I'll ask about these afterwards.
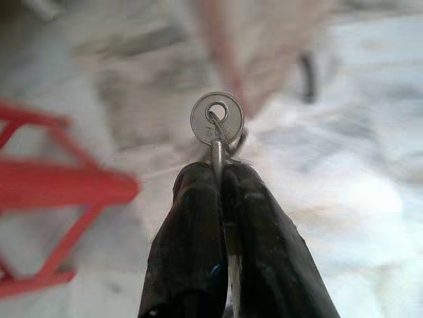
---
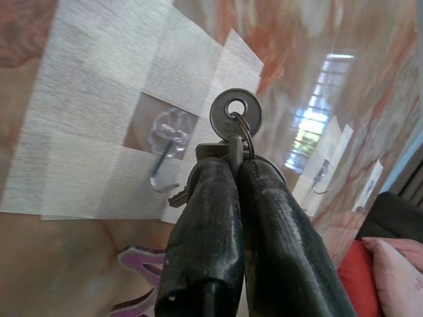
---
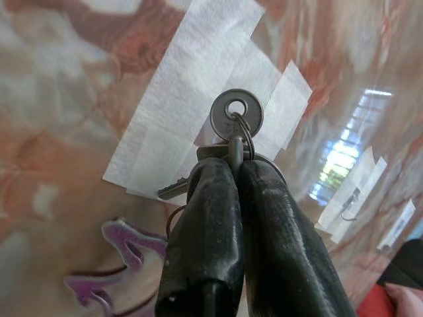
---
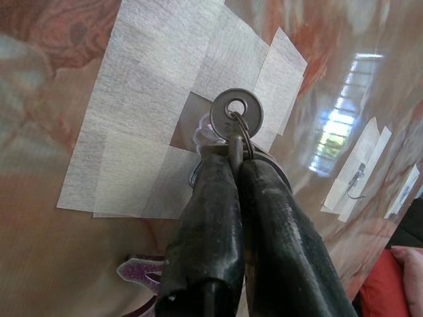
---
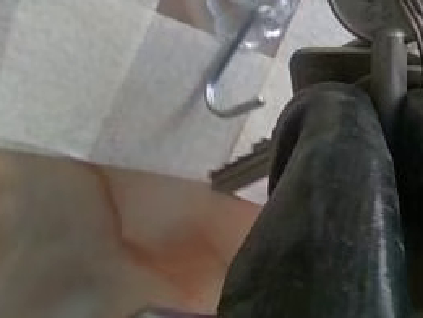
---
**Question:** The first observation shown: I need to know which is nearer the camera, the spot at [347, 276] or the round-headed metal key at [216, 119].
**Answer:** the round-headed metal key at [216, 119]

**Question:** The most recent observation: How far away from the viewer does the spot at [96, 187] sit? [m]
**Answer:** 0.147 metres

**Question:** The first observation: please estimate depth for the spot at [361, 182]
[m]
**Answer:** 0.638 metres

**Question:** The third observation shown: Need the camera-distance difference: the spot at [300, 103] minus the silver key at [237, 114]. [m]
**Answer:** 0.043 metres

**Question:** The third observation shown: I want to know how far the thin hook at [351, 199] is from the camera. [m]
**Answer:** 0.276 metres

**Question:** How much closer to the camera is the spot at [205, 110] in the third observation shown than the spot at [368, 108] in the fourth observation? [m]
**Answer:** 0.085 metres

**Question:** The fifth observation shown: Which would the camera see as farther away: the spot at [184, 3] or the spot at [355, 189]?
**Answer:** the spot at [184, 3]

